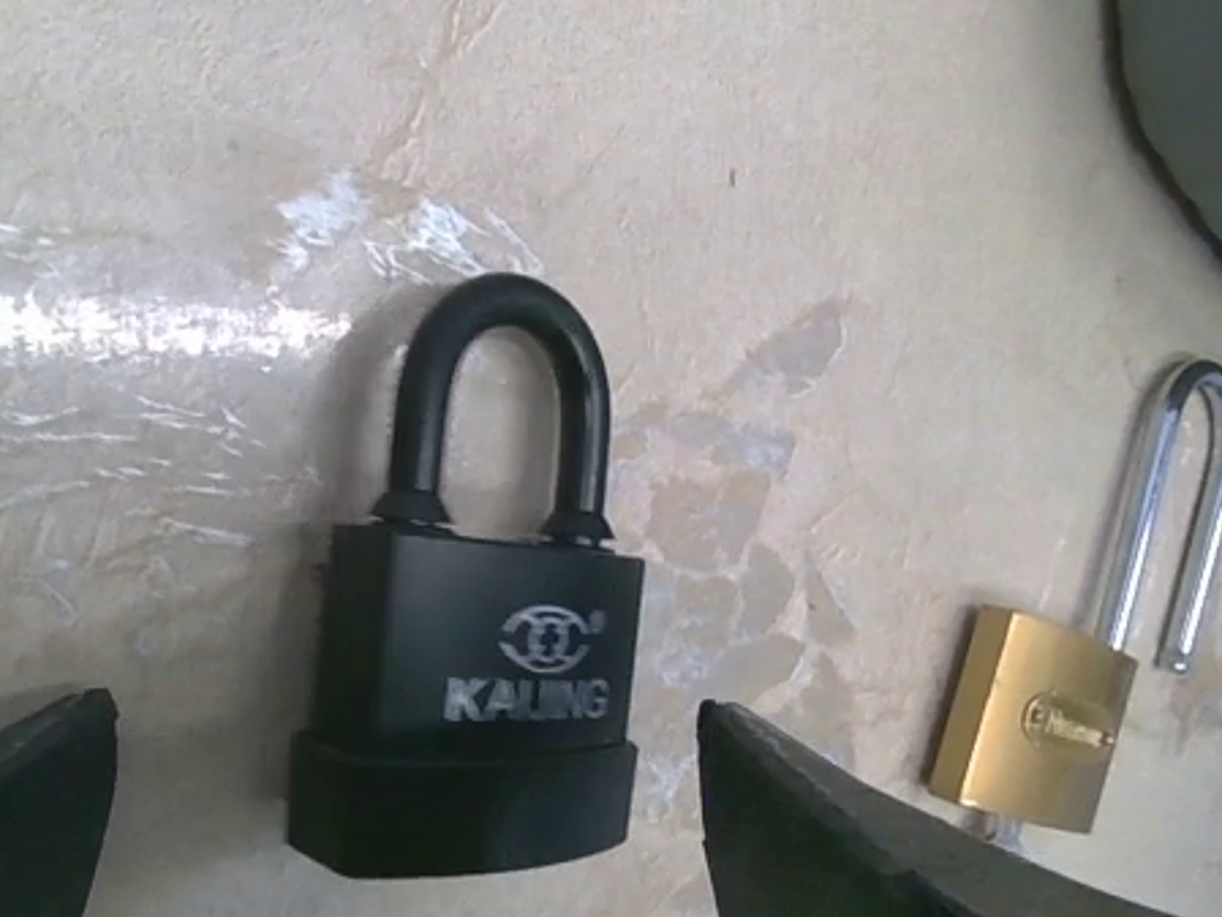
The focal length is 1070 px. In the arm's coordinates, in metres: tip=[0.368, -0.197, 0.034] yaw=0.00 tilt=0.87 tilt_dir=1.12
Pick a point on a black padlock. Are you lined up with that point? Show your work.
Black padlock: pixel (469, 749)
Spot straight below the gripper: (399, 730)
Gap right in the image ≈ 0.011 m
Gap up in the image ≈ -0.003 m
Image right, in the arm's axes = (cos(yaw), sin(yaw)) = (cos(0.00), sin(0.00)) = (1.000, 0.000)
Image up, in the arm's axes = (-sin(yaw), cos(yaw)) = (0.000, 1.000)
Move = gap right × image right + gap up × image up = 0.011 × (1.000, 0.000) + (-0.003) × (0.000, 1.000) = (0.011, -0.003) m
Goal = tip + move = (0.368, -0.197) + (0.011, -0.003) = (0.379, -0.200) m
Length of the move = √(0.011² + (-0.003)²) = 0.011 m
Lined up (within 0.02 m)? 0.011 < 0.02, so yes
